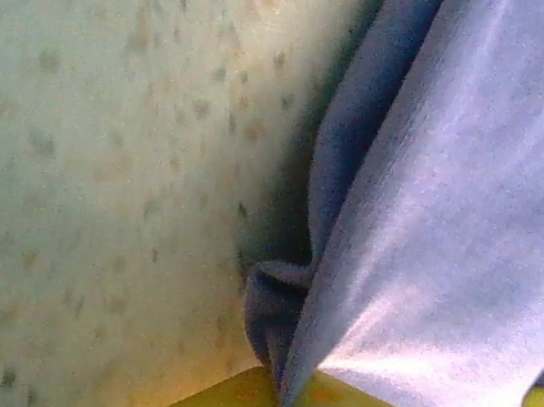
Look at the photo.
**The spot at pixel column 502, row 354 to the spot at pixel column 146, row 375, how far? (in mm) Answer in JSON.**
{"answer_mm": 132}

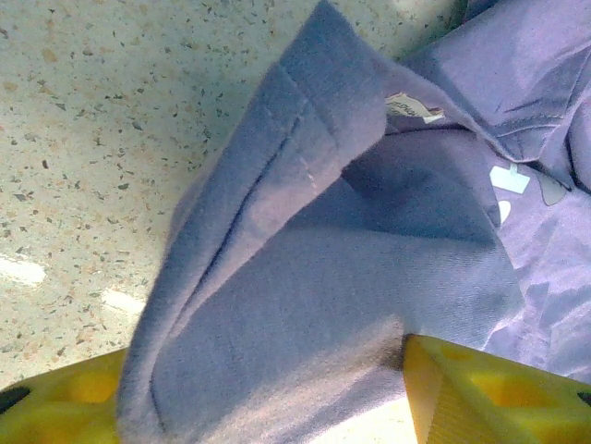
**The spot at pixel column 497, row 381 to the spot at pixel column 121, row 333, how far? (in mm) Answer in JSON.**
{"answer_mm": 160}

